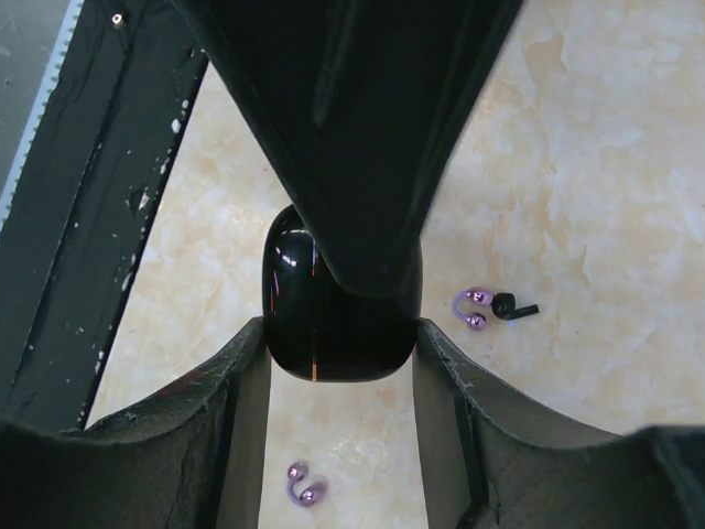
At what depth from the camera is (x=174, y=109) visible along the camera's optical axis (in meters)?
0.370

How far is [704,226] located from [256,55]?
0.336m

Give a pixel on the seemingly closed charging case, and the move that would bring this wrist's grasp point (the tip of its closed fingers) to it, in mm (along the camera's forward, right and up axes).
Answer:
(299, 297), offset (-21, -12, 13)

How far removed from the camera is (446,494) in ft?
0.315

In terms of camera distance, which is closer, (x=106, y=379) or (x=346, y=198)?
(x=346, y=198)

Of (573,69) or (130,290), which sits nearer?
(573,69)

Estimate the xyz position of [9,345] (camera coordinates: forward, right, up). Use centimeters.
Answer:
(36.8, -26.6, -6.3)

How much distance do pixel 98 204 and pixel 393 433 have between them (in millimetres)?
282

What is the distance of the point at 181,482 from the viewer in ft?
0.209

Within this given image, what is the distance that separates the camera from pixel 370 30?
0.078 meters

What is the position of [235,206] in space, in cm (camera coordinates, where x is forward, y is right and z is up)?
(35.7, -8.7, 4.3)

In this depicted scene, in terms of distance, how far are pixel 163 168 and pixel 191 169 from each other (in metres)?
0.022

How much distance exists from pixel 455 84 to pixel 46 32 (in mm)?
437

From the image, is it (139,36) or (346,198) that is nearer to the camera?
(346,198)

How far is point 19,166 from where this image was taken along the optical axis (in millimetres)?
382

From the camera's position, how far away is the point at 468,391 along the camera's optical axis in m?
0.090

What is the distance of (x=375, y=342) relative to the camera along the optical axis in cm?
13.2

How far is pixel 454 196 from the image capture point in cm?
33.3
